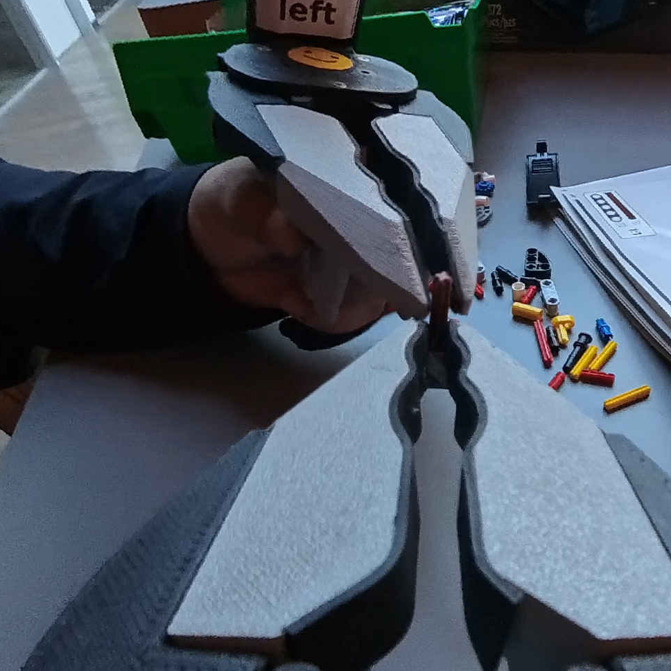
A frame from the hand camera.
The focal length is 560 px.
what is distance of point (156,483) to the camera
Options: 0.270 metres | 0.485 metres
0.270 metres

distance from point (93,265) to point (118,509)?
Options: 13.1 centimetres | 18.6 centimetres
13.1 centimetres

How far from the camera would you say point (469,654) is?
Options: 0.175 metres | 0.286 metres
0.175 metres

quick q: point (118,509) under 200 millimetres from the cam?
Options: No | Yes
No

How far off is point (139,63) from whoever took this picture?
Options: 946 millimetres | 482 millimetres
482 millimetres

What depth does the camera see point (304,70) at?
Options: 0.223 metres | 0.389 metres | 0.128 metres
0.223 metres

